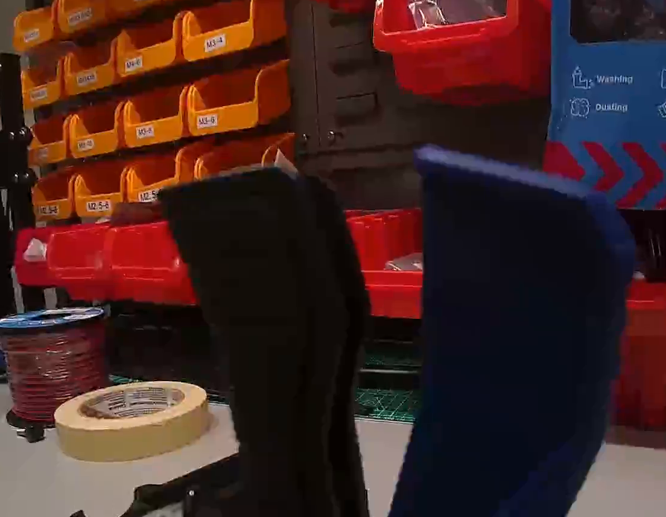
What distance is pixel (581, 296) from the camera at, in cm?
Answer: approximately 7.2 centimetres
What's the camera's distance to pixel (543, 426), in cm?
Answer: approximately 7.5 centimetres
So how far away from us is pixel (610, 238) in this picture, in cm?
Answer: approximately 7.1 centimetres
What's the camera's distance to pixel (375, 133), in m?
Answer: approximately 0.614 metres
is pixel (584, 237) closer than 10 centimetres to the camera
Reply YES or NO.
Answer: YES
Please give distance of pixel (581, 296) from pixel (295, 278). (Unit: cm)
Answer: approximately 4.1 centimetres
